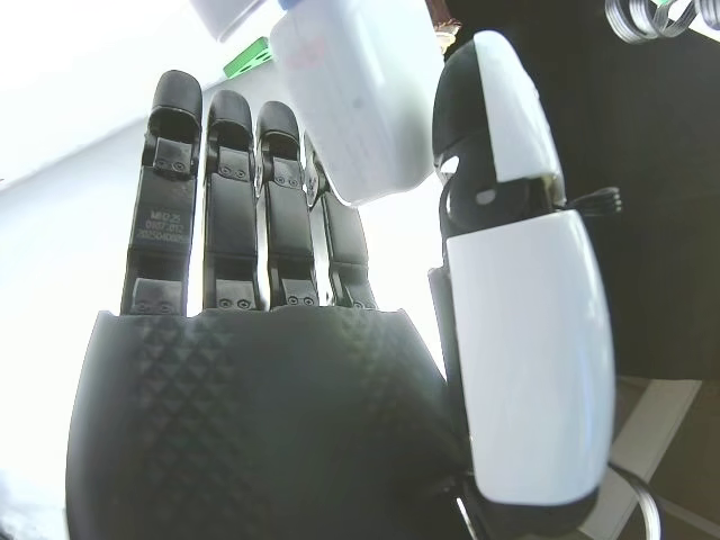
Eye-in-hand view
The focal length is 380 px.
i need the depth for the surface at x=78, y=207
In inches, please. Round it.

14 inches.

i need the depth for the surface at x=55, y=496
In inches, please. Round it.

15 inches.

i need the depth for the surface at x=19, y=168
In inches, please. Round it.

13 inches.

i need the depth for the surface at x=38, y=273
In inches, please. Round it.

14 inches.

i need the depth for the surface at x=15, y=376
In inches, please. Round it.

14 inches.

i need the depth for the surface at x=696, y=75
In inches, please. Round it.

21 inches.

